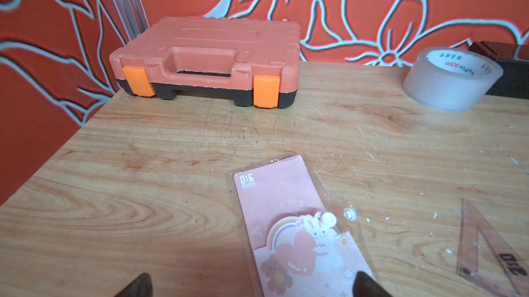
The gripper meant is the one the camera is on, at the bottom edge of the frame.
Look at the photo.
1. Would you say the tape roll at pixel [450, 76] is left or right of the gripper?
Right.
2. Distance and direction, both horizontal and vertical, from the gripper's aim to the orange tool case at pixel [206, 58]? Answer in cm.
Left 6.5 centimeters, then up 9.5 centimeters.
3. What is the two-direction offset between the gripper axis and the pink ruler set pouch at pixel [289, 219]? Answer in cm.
Right 3.4 centimeters, then down 2.6 centimeters.
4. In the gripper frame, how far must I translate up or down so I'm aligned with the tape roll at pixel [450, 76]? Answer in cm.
Up 7.4 centimeters.
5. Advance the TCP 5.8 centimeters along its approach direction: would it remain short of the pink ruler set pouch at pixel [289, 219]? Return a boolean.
True
